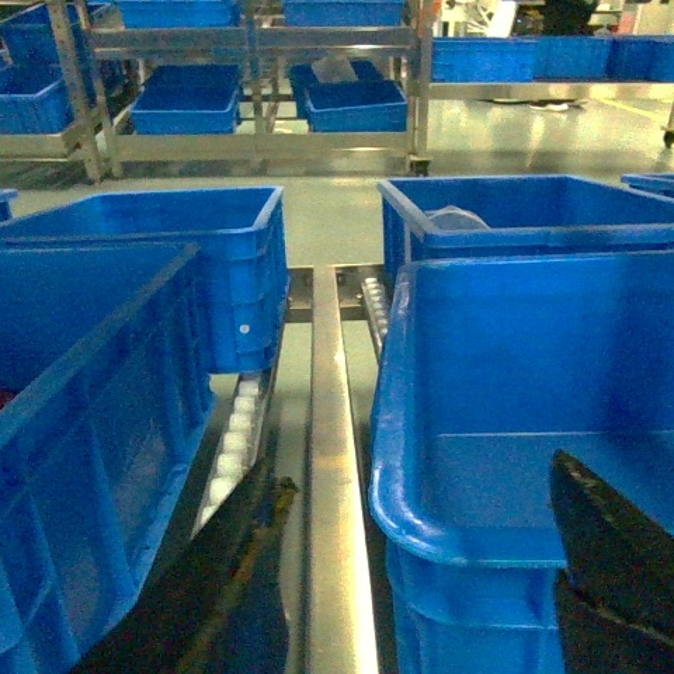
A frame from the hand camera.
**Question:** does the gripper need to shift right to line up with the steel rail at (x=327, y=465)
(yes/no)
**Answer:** No.

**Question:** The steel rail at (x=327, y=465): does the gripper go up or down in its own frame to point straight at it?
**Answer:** down

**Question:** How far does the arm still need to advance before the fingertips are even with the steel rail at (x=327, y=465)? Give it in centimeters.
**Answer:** 26.8

